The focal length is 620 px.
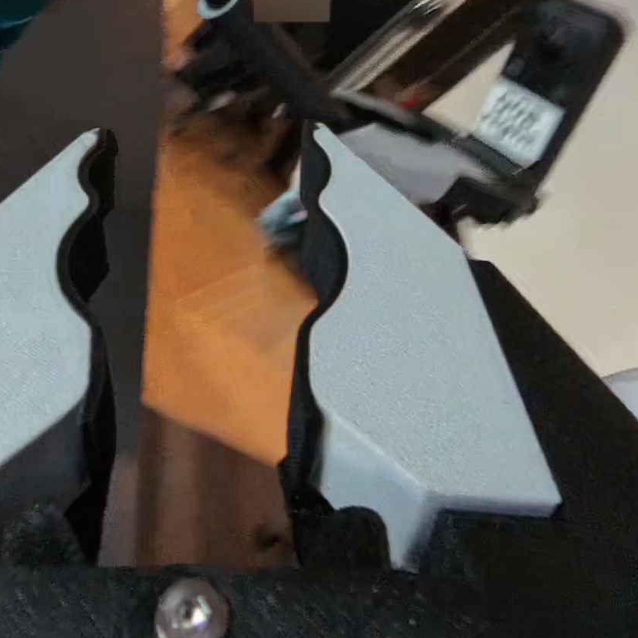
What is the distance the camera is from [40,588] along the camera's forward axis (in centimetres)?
5.5

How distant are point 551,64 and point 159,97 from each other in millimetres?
207

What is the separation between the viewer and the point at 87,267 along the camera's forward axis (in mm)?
99

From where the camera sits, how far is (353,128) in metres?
0.23

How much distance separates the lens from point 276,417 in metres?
2.17

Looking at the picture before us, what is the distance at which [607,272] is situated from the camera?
2.31m

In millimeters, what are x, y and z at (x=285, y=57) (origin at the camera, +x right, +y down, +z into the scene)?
(-11, -85, 186)

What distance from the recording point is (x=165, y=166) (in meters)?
2.46

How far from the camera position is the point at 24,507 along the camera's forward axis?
0.07 meters

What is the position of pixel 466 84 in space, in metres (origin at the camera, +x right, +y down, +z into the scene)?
(0.711, -1.206, 3.070)

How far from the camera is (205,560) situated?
0.655 ft

